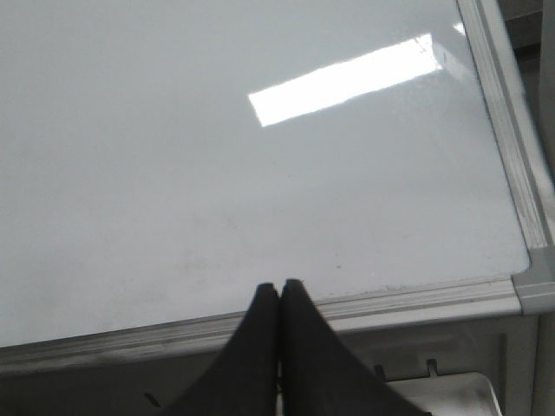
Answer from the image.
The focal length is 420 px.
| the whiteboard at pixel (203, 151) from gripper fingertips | 176 millimeters |
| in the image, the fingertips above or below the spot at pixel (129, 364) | above |
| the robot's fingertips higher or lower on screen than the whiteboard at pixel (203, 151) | lower |
